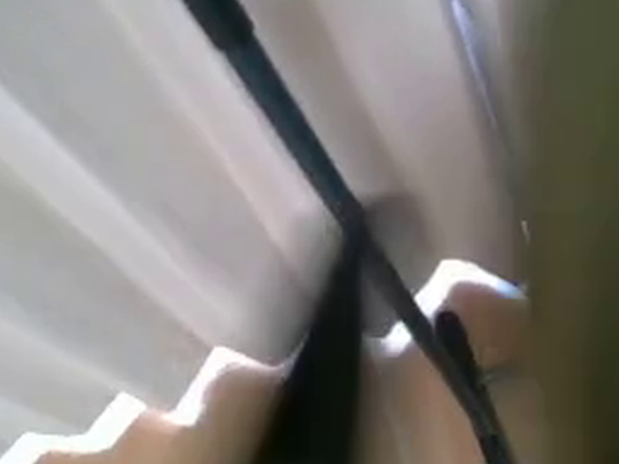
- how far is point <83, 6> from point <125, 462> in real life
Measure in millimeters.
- 776 mm
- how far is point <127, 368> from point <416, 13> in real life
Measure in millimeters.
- 662 mm
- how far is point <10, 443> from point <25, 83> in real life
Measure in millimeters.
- 694 mm
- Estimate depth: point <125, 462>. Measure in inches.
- 49.0 in
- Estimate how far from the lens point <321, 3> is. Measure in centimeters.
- 75.8 cm
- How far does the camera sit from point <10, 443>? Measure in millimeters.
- 1223 mm
